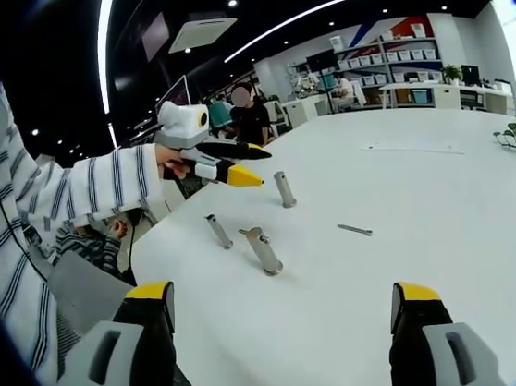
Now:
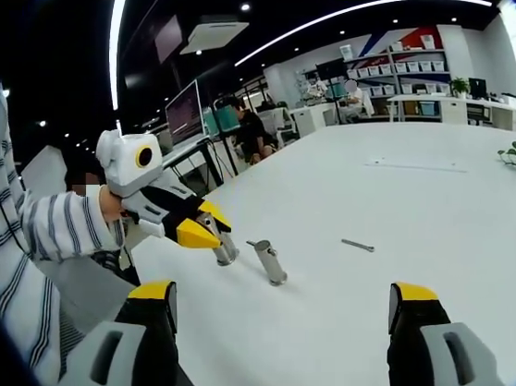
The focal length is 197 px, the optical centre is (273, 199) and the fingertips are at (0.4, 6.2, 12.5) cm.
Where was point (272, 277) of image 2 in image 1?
[266, 267]
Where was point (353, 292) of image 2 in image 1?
[352, 279]
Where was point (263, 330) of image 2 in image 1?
[259, 322]
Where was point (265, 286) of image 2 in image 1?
[261, 276]
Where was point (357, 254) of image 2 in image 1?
[355, 239]
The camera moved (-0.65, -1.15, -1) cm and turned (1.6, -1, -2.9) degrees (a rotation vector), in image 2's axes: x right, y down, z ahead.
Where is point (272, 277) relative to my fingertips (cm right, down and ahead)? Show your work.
Match in image 1: (266, 267)
Lens distortion: small
Corrected for the turn = (266, 267) rotated by (-1.6, 1, 2.9) degrees = (266, 273)
Disparity in x = 266 − 272 = -6 px, too small to triangulate
Depth ≈ 23.5 cm
Right of the camera ≈ -0.1 cm
Down from the camera ≈ 9.9 cm
From the fingertips = (right, down, depth) − fingertips = (-0.1, 9.9, 23.5) − (0.4, 6.2, 12.5) = (-0.5, 3.7, 11.0) cm
Between the fingers? no
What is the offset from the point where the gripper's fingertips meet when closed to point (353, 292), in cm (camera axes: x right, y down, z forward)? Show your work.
Match in image 1: (352, 279)
Lens distortion: too large to triangulate
Depth ≈ 19.2 cm
Right of the camera ≈ 9.1 cm
Down from the camera ≈ 10.6 cm
From the fingertips = (right, down, depth) − fingertips = (9.1, 10.6, 19.2) − (0.4, 6.2, 12.5) = (8.7, 4.4, 6.7) cm
Between the fingers? no
